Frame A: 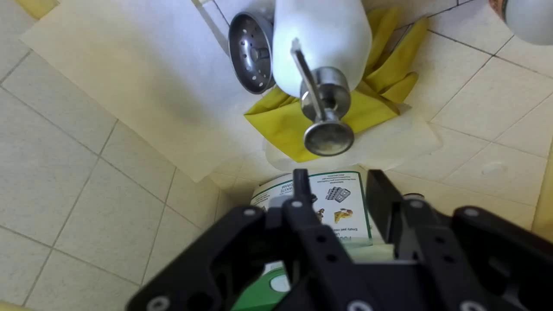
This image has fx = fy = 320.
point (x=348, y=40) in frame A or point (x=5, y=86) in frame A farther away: Point (x=5, y=86) in frame A
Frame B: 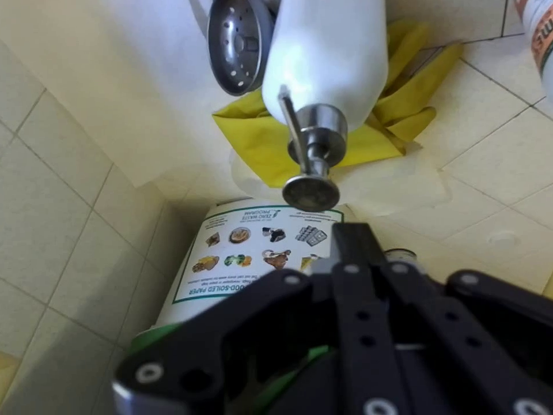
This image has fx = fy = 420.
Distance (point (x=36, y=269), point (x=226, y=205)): 24 centimetres
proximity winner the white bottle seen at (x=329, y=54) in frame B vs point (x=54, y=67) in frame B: The white bottle seen at (x=329, y=54) in frame B
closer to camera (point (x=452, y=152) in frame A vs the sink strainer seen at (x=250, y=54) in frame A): The sink strainer seen at (x=250, y=54) in frame A
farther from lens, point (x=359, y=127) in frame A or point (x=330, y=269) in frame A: Point (x=359, y=127) in frame A
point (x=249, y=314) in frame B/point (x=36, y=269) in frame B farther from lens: Point (x=36, y=269) in frame B
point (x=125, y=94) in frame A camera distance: 38 centimetres
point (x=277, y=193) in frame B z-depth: 50 centimetres
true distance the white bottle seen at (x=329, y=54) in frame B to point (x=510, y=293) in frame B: 16 centimetres
